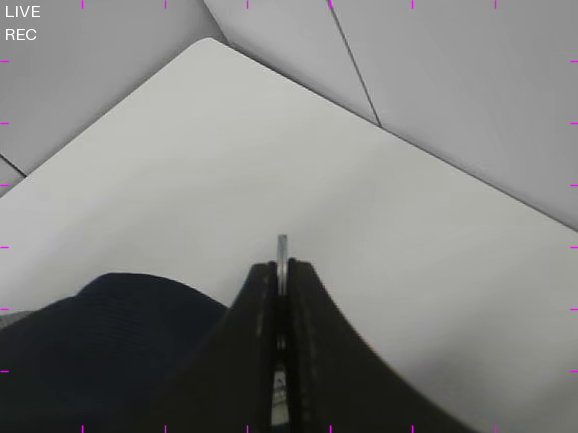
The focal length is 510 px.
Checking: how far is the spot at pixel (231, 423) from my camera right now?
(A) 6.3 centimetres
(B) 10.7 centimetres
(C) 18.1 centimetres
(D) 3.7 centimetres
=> A
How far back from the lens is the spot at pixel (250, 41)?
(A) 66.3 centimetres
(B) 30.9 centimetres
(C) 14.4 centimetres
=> A
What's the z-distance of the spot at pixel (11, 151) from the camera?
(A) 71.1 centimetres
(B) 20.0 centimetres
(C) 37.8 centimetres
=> A
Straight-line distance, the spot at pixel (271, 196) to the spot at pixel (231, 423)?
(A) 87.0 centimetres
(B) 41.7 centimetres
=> B
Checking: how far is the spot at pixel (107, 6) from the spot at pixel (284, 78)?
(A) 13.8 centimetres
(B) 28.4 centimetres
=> B
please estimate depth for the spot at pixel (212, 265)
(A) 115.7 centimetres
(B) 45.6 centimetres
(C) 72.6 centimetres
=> B
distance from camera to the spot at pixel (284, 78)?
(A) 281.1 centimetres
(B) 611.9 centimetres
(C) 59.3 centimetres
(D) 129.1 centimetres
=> C
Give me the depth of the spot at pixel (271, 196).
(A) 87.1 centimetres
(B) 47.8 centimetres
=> B
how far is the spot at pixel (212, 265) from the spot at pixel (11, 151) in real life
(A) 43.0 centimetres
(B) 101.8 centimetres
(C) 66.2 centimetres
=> A
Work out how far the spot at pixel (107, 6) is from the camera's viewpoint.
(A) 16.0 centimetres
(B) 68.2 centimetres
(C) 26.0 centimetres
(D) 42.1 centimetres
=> B
